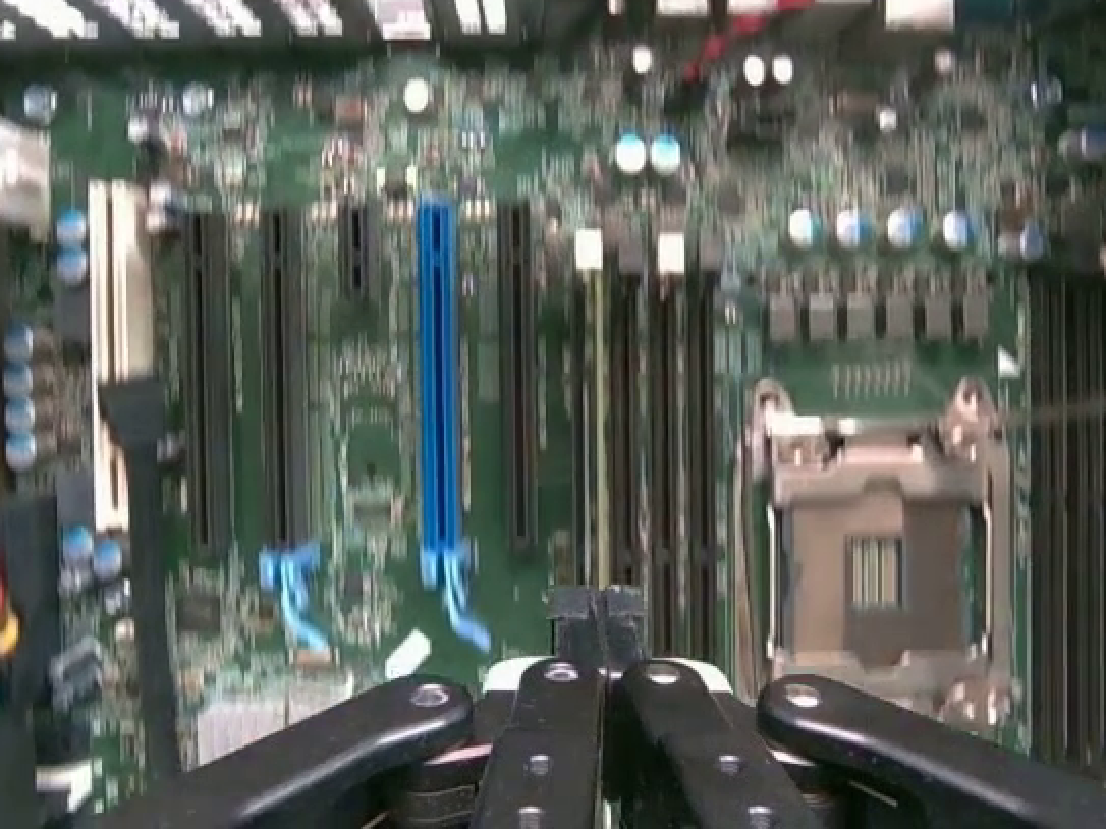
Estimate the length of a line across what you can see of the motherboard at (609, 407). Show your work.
Physical size ≈ 27.0 cm
Edge pixels: (8, 445), (1028, 382)
Size in pixels = sqrt((1028 - 8)^2 + (445 - 382)^2) = 1022 px
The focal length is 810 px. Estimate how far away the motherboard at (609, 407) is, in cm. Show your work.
Distance from the camera = focal length * physical size / size in pixels = 810 * 27.0 / 1022 = 21.4 cm
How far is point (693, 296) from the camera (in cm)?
21.1
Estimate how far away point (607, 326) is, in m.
0.212
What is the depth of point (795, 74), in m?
0.214
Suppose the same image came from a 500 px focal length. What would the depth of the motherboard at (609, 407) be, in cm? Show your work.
Distance from the camera = focal length * physical size / size in pixels = 500 * 27.0 / 1022 = 13.2 cm
